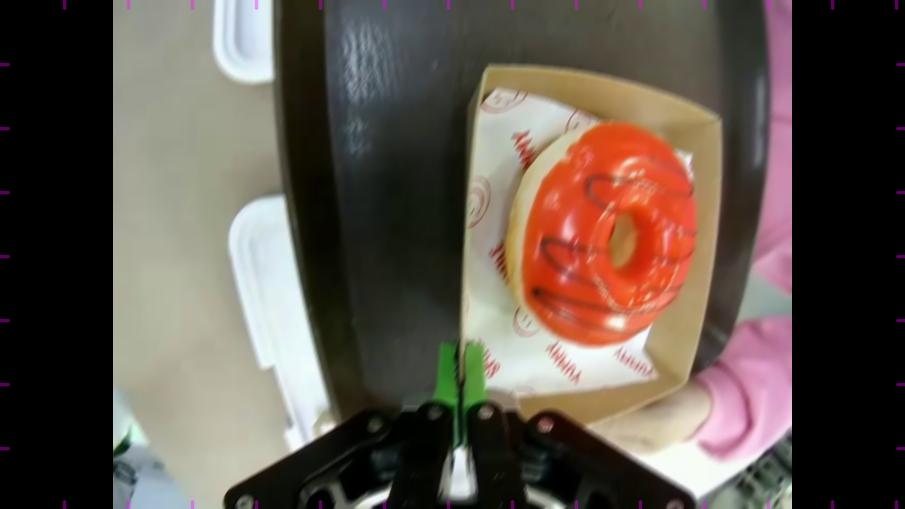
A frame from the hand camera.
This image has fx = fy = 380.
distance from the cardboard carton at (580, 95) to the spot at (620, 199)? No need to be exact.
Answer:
5 cm
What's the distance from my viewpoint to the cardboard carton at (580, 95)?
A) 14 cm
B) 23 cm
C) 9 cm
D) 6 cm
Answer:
A
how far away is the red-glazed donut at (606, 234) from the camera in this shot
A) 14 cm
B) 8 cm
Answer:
A
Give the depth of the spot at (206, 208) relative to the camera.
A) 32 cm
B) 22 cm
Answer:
A
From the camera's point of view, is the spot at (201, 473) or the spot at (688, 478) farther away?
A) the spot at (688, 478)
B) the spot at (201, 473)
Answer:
A
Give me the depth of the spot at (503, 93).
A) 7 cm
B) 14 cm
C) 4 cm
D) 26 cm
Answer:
B
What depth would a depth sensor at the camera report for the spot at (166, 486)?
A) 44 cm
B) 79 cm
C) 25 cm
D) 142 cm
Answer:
D
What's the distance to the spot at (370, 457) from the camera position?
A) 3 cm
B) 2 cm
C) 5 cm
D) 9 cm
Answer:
D
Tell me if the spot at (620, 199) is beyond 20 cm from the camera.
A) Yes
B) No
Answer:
B
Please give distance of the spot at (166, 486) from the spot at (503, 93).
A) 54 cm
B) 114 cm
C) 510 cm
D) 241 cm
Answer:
D
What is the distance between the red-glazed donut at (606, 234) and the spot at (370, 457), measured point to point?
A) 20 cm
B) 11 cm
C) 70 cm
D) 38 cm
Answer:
B
